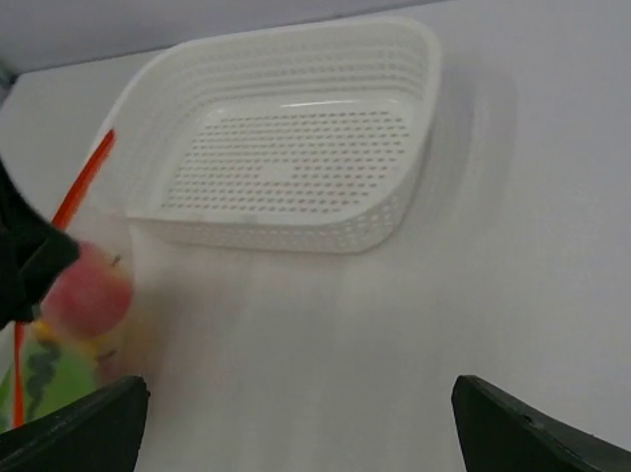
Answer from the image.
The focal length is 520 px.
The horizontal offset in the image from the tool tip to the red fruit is 17.5 centimeters to the left.
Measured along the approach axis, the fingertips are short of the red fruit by 19.8 centimeters.
